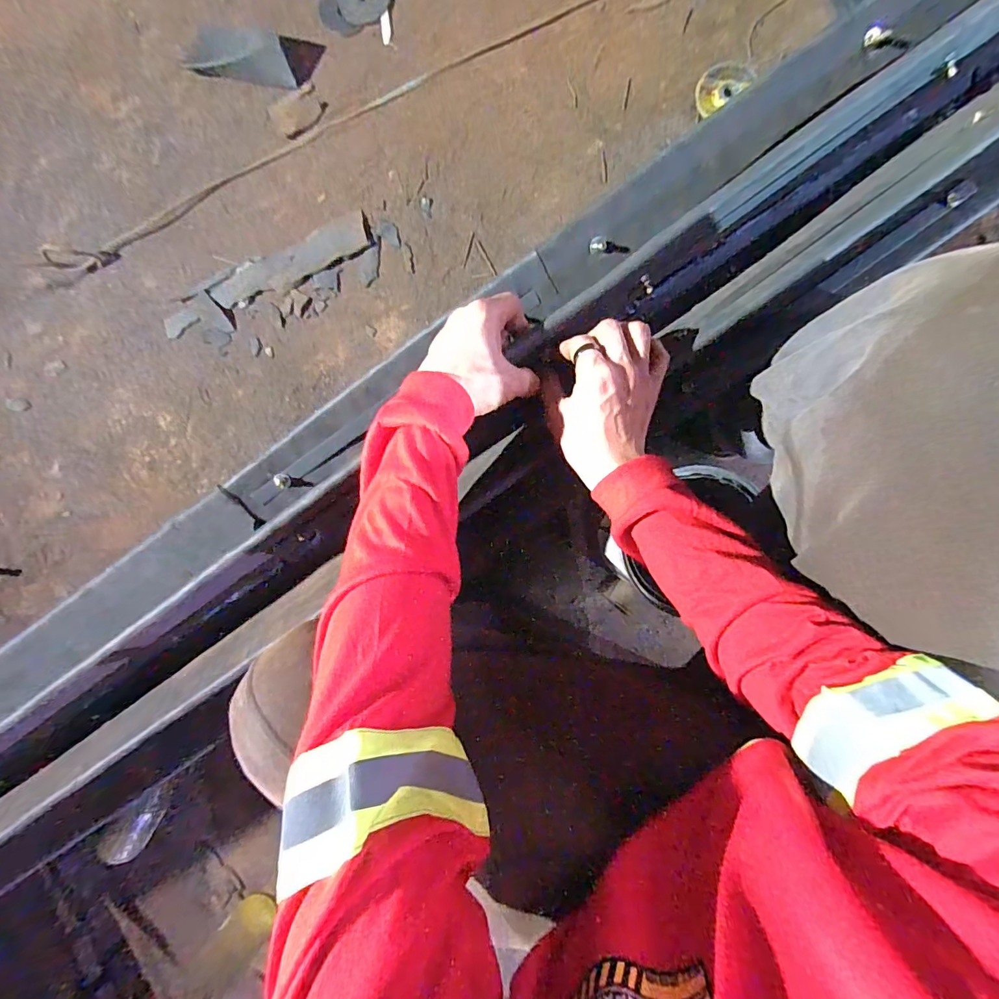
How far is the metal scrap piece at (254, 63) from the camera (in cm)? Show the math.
Edges: (188, 46), (315, 68)
True size ≈ 20.6 cm
Size in pixels = √((315 - 188)² + (68 - 46)²) = 129 px
Focal length ≈ 460 px
Distance = focal length · true size / size in pixels = 460 · 20.6 / 129 = 73.5 cm
